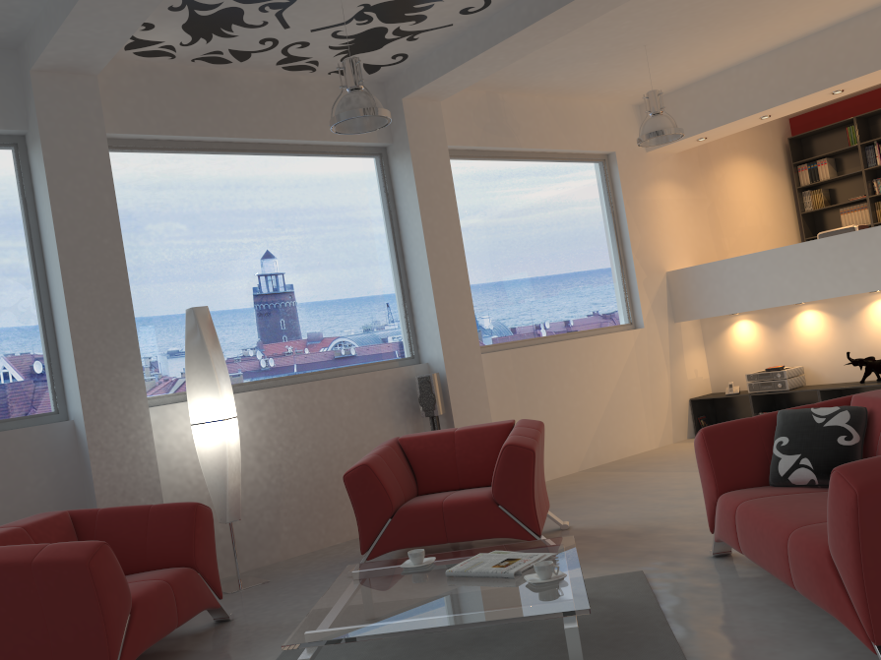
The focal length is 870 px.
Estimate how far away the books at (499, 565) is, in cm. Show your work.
Endpoints: (446, 574), (553, 555)
True span ~ 46.2 cm
Apparent span = sqrt((553 - 446)**2 + (574 - 555)**2) = 109 px
Distance = focal length * true span / apparent span = 870 * 46.2 / 109 = 368.8 cm
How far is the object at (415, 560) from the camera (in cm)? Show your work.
Endpoints: (400, 565), (435, 559)
True span ~ 16.6 cm
Apparent span = sqrt((435 - 400)**2 + (565 - 559)**2) = 36 px
Distance = focal length * true span / apparent span = 870 * 16.6 / 36 = 401.2 cm
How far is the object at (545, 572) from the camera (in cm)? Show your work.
Endpoints: (524, 580), (566, 573)
True span ~ 16.5 cm
Apparent span = sqrt((566 - 524)**2 + (580 - 573)**2) = 43 px
Distance = focal length * true span / apparent span = 870 * 16.5 / 43 = 333.8 cm
